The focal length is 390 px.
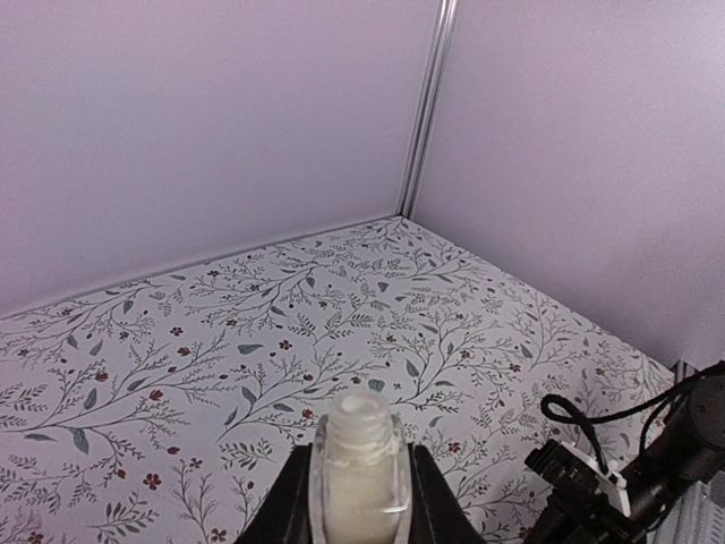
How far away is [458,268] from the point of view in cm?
73.7

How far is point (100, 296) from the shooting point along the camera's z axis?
472 millimetres

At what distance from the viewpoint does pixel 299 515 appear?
0.063 meters

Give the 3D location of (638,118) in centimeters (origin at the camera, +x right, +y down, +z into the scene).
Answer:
(50.3, -26.7, 53.4)

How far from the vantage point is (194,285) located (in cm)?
54.4

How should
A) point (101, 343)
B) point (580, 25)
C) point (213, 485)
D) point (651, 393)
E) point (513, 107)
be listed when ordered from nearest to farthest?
point (213, 485), point (101, 343), point (651, 393), point (580, 25), point (513, 107)

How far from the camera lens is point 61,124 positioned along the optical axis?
0.369 m

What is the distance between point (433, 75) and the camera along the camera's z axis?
0.804m

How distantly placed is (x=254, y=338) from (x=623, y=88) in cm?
74.3

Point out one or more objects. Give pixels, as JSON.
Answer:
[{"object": "small clear bottle", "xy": [360, 448]}]

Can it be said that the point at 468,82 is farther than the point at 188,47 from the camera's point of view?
Yes

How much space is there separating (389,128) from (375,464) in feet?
2.661

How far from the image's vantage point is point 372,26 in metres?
0.641

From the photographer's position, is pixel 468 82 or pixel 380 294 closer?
pixel 380 294

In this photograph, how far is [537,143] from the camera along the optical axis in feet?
2.281

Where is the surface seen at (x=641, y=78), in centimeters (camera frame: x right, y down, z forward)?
(50.6, -33.6, 50.6)

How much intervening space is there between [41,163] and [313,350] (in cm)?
43.8

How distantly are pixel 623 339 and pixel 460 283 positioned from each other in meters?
0.372
